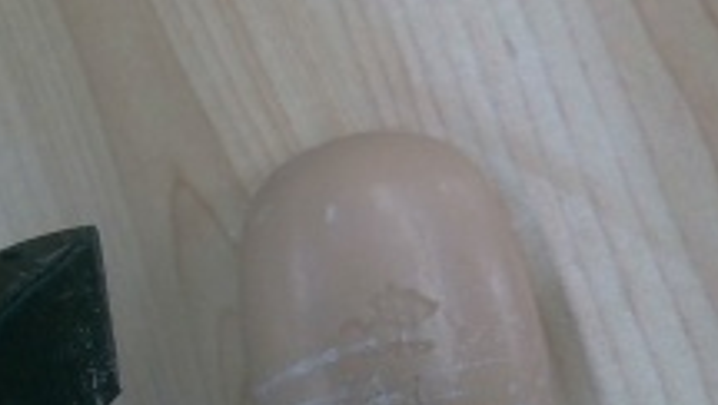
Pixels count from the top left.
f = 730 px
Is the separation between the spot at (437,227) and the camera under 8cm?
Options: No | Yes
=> No
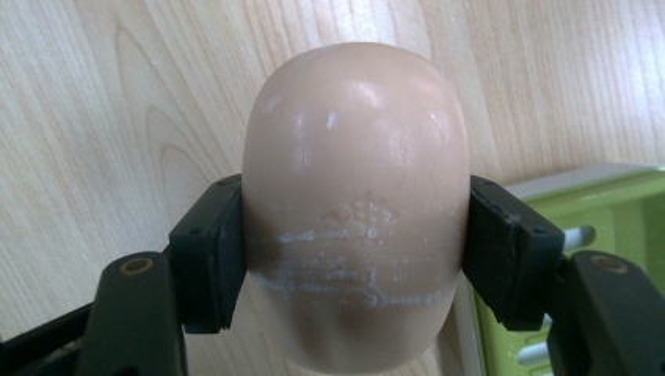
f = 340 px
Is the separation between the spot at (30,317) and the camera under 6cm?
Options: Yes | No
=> No
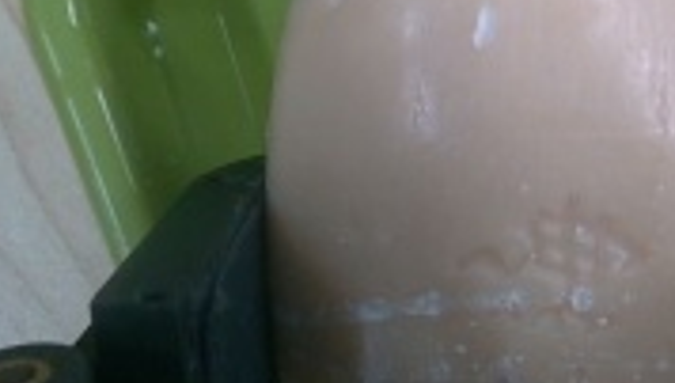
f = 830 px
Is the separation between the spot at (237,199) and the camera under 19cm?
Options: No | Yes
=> Yes
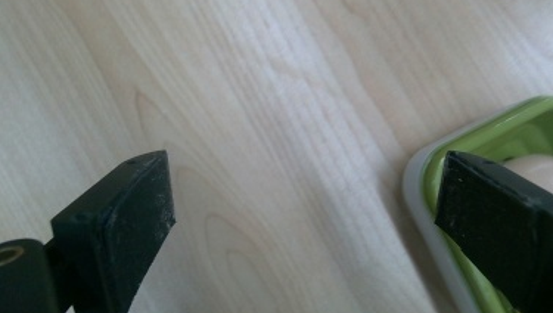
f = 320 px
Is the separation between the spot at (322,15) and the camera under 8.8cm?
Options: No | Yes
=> No
